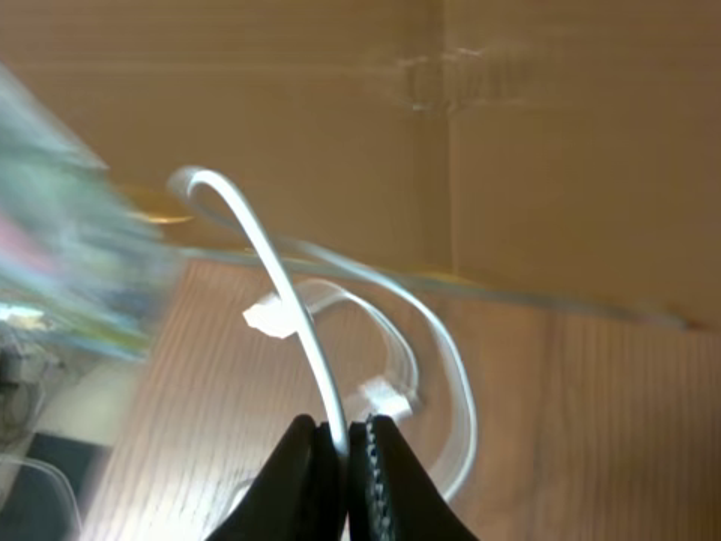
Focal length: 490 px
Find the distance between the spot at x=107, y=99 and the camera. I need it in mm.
The camera is 239 mm from the spot at x=107, y=99.

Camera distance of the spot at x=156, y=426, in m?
Looks like 0.323 m.

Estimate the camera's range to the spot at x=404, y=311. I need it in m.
Depth: 0.328 m.

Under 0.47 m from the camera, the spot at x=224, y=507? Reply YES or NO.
YES

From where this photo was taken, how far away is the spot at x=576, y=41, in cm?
15.5 cm, roughly.

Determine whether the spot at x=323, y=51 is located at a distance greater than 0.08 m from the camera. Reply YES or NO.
YES

